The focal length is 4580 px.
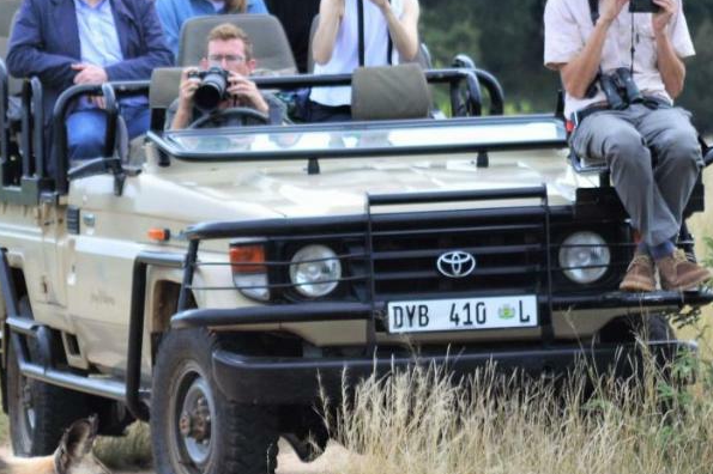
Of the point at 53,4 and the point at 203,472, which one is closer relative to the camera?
the point at 203,472

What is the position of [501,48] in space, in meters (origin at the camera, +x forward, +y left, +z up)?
(69.58, -2.20, 2.86)

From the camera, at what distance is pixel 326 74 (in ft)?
59.6

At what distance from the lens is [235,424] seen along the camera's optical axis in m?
15.5

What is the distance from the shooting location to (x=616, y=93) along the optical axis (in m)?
16.6

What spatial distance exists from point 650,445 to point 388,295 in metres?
1.06

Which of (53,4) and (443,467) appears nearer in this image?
(443,467)

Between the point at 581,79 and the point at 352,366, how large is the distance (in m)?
2.03

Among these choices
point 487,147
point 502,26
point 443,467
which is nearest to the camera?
point 443,467

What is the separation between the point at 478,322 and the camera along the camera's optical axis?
15306 millimetres

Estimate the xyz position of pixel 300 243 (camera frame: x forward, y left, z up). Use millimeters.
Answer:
(15296, 188, -22)

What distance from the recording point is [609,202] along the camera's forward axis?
51.6 feet

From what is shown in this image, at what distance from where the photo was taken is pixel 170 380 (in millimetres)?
16298

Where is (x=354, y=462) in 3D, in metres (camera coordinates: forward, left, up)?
(14.40, 0.01, -0.71)

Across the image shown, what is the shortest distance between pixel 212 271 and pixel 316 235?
1.74 feet

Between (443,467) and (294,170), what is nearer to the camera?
(443,467)

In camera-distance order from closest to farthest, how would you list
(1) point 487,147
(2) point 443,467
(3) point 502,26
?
(2) point 443,467
(1) point 487,147
(3) point 502,26

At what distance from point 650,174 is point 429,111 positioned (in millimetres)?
2656

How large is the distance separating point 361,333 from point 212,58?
2967 mm

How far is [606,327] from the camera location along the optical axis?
1629 centimetres

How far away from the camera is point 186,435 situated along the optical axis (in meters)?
16.3

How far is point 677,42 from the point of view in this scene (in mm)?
16851

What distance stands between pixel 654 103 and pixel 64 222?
2835 mm
